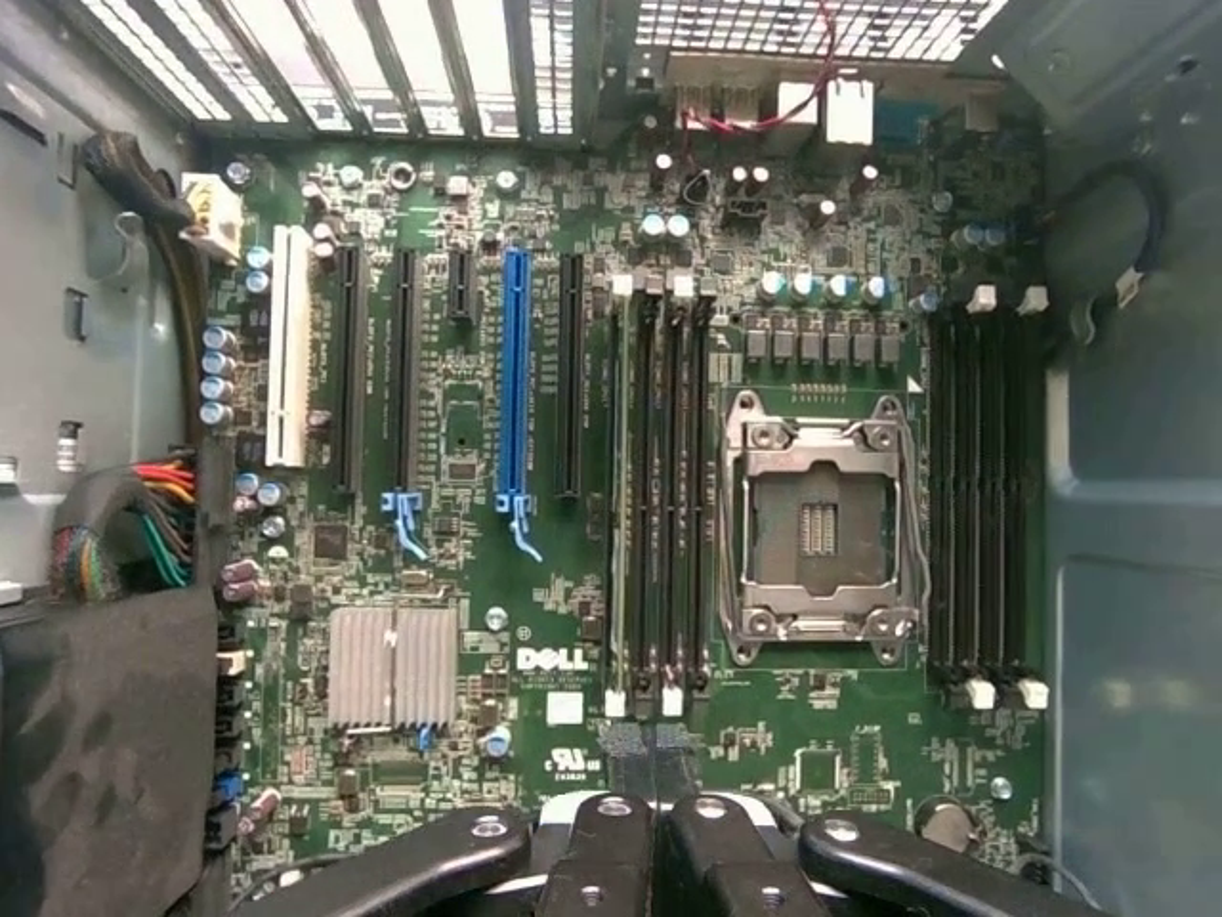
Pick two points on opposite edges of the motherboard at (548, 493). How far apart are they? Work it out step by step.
Real size ≈ 30.4 cm
Opposite edges: (234, 496), (1036, 490)
Size in pixels = √((1036 − 234)² + (496 − 490)²) = 802 px
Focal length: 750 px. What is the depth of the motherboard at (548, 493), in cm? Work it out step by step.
Depth = focal length × real size / size in pixels = 750 × 30.4 / 802 = 28.4 cm
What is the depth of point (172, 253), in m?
0.26
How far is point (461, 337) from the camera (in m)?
0.28
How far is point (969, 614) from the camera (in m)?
0.29
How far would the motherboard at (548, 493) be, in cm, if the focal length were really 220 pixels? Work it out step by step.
Depth = focal length × real size / size in pixels = 220 × 30.4 / 802 = 8.3 cm
